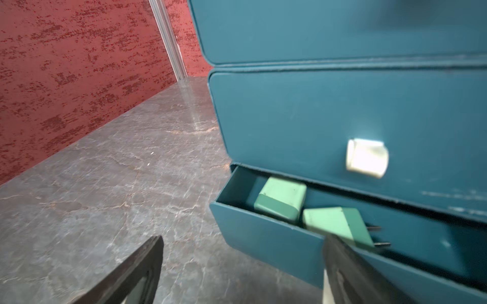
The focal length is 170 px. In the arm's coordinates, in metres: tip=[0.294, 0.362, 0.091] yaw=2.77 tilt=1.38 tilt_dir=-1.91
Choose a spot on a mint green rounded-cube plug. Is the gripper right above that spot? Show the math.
Mint green rounded-cube plug: pixel (279, 201)
Spot straight below the gripper: (258, 293)
Offset right in the image ≈ 0.028 m
Offset up in the image ≈ 0.054 m
Image right, in the arm's axes = (cos(yaw), sin(yaw)) = (cos(2.77), sin(2.77)) = (-0.932, 0.363)
Image up, in the arm's axes = (-sin(yaw), cos(yaw)) = (-0.363, -0.932)
Move = offset right * image right + offset up * image up = 0.028 * (-0.932, 0.363) + 0.054 * (-0.363, -0.932) = (-0.046, -0.040) m
Target = tip + move = (0.294, 0.362) + (-0.046, -0.040) = (0.248, 0.322) m
Distance to move = sqrt((-0.046)^2 + (-0.040)^2) = 0.061 m
Lined up (within 0.02 m)? 0.061 >= 0.02, so no
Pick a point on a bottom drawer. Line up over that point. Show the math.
Bottom drawer: pixel (440, 245)
Spot straight below the gripper: (258, 293)
Offset right in the image ≈ 0.156 m
Offset up in the image ≈ 0.024 m
Image right, in the arm's axes = (cos(yaw), sin(yaw)) = (cos(2.77), sin(2.77)) = (-0.932, 0.363)
Image up, in the arm's axes = (-sin(yaw), cos(yaw)) = (-0.363, -0.932)
Move = offset right * image right + offset up * image up = 0.156 * (-0.932, 0.363) + 0.024 * (-0.363, -0.932) = (-0.154, 0.034) m
Target = tip + move = (0.294, 0.362) + (-0.154, 0.034) = (0.140, 0.396) m
Distance to move = sqrt((-0.154)^2 + 0.034^2) = 0.158 m
Lined up before moving (within 0.02 m)? 0.158 >= 0.02, so no
